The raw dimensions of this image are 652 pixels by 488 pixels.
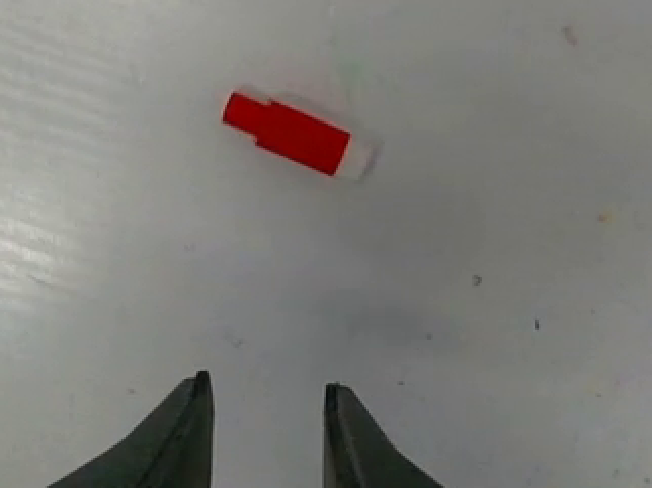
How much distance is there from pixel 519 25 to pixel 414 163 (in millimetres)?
48

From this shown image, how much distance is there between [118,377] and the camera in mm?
236

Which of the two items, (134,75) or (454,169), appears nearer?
(134,75)

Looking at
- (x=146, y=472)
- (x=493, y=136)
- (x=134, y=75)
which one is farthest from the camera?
(x=493, y=136)

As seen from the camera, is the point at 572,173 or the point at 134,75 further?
the point at 572,173

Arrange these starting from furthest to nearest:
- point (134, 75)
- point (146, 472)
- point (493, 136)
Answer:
point (493, 136) → point (134, 75) → point (146, 472)

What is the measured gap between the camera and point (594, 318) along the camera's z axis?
0.845 feet

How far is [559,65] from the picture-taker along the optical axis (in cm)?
23.6

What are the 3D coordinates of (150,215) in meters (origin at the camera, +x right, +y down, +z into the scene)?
(-0.050, -0.008, 0.227)

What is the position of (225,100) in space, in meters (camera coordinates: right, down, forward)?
(-0.028, -0.040, 0.223)

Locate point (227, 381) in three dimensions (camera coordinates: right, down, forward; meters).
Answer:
(-0.030, 0.043, 0.242)

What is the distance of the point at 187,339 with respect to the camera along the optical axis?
23.7 centimetres

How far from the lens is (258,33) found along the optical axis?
0.220 metres

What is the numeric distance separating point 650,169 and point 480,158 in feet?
0.180

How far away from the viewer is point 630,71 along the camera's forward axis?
24.0 centimetres

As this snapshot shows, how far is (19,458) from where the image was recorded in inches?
9.34

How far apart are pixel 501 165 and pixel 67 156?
0.125 meters

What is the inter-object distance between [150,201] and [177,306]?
0.106 feet

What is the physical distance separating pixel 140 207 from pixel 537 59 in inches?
4.79

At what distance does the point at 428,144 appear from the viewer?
235mm

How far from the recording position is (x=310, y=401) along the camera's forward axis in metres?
0.249

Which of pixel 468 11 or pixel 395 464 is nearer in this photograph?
pixel 395 464

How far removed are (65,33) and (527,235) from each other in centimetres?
14.6
